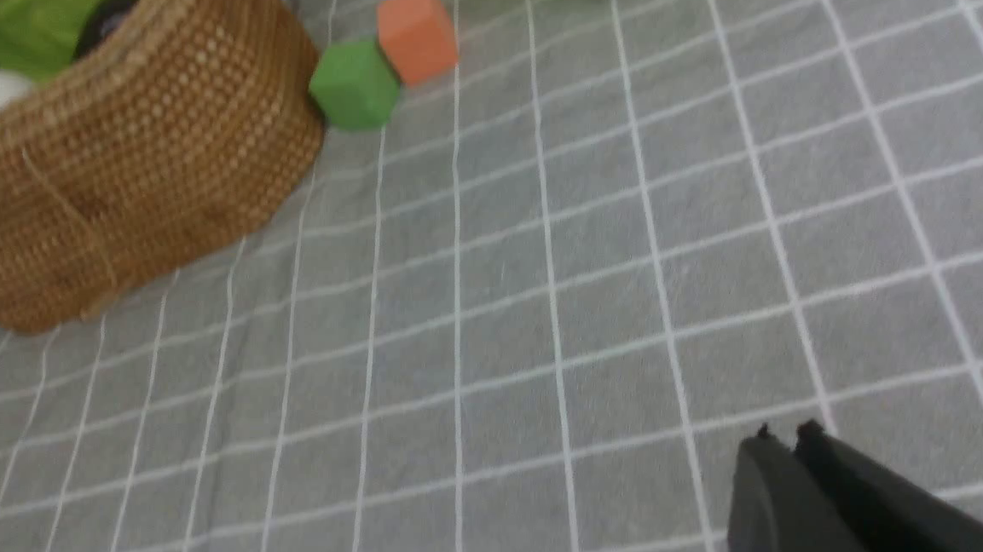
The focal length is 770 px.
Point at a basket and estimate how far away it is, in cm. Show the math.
Pixel: (118, 158)
Opposite edges: (58, 75), (191, 261)
Size in the image = √((191 − 58)² + (261 − 75)²) = 229 px
Real size ≈ 13.0 cm
Depth = focal length × real size / size in the image = 770 × 13.0 / 229 = 43.7 cm
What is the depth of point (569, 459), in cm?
31.0
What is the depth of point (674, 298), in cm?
32.5
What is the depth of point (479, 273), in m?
0.379
